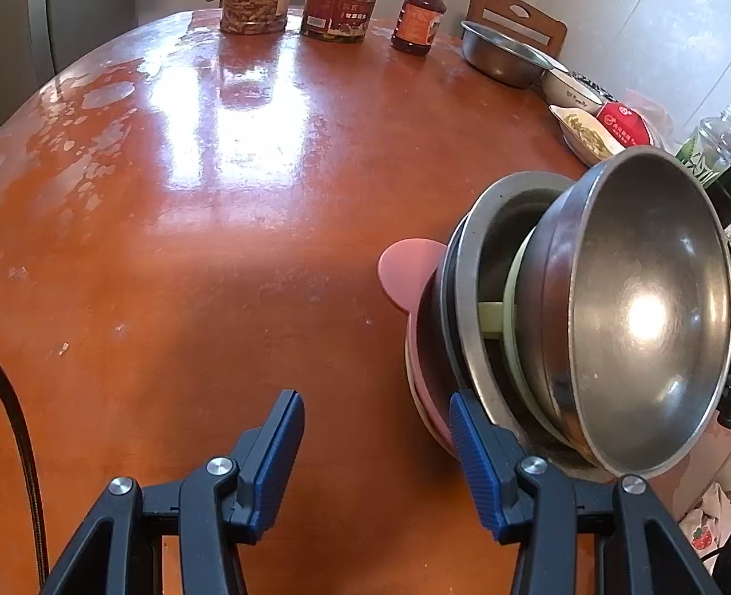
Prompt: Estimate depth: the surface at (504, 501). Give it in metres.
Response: Around 0.065 metres

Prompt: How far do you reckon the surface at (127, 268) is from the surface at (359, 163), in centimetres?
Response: Around 17.2 centimetres

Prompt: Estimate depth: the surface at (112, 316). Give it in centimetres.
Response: Around 14.4 centimetres

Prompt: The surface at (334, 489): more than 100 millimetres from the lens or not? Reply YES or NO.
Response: YES

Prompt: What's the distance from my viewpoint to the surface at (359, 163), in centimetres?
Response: Around 24.5 centimetres

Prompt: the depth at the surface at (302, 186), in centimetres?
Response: Around 21.9 centimetres

